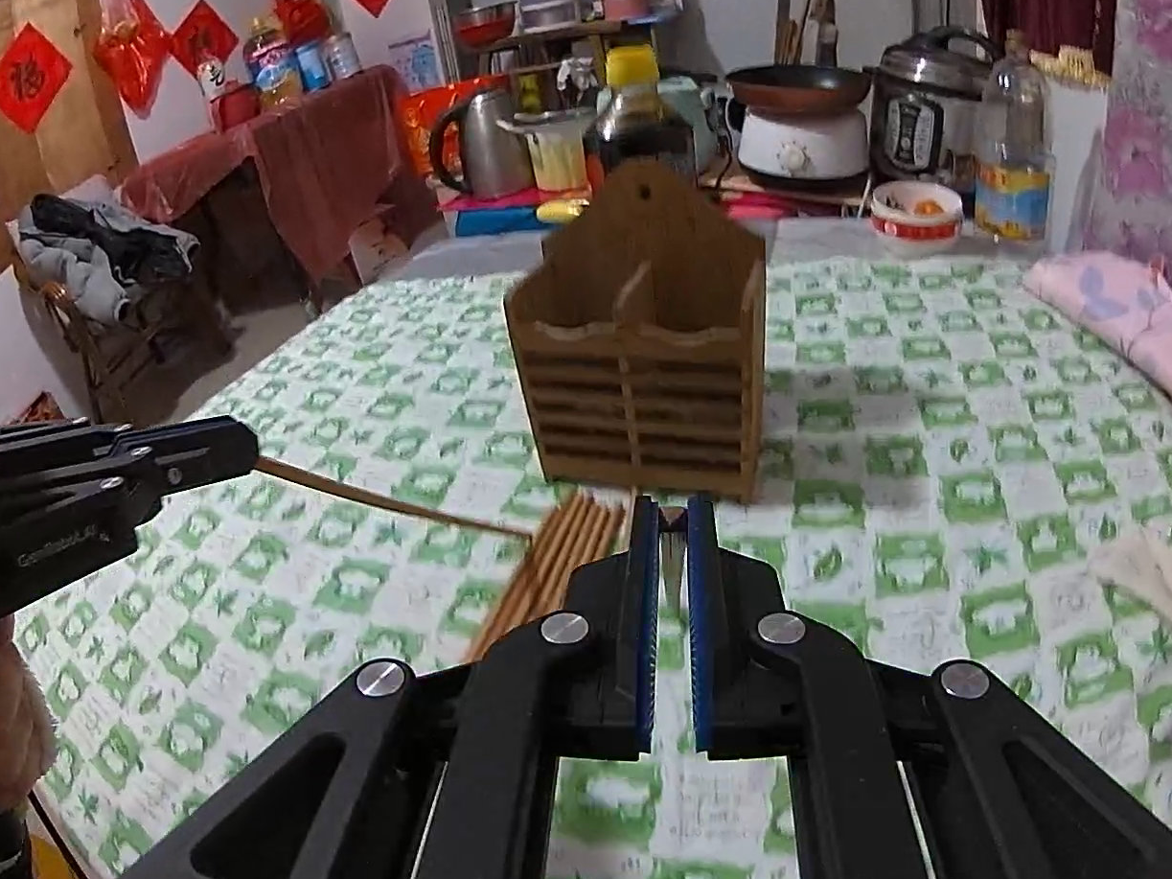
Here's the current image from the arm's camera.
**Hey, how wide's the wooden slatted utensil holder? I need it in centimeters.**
~14.7 cm

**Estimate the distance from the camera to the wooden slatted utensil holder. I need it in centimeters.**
~33.7 cm

